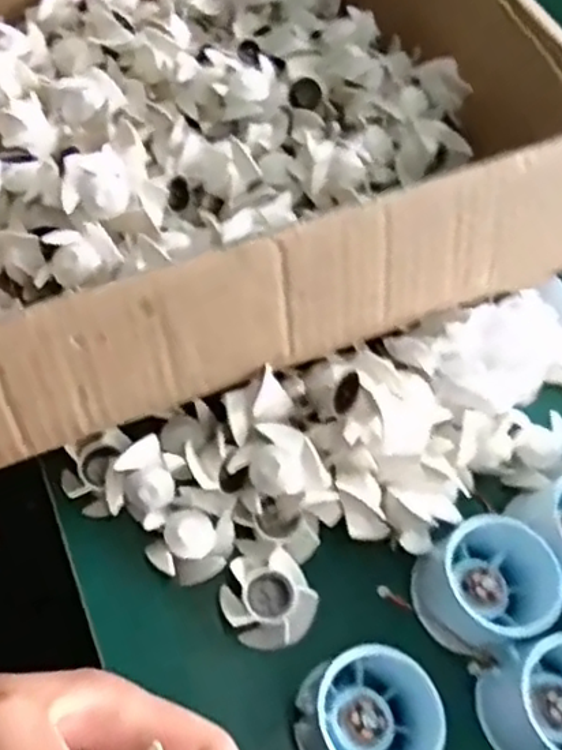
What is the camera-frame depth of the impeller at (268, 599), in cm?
37.5
